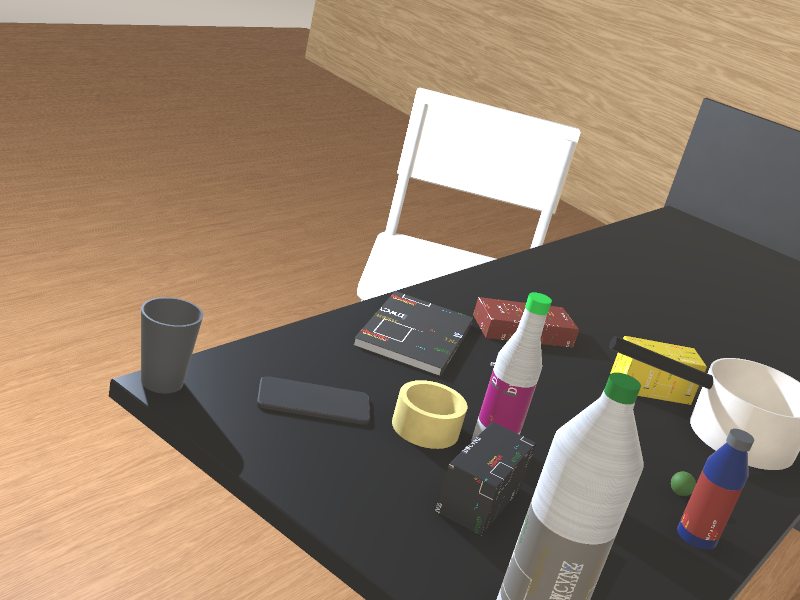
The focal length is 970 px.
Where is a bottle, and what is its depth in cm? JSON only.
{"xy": [516, 371], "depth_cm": 125.0}
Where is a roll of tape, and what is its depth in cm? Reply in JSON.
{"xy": [426, 423], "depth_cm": 127.8}
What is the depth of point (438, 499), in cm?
116.4
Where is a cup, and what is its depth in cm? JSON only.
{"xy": [167, 342], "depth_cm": 122.3}
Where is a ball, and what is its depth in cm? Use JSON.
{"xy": [683, 483], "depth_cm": 131.2}
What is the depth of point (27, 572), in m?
1.84
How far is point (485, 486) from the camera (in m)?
1.13
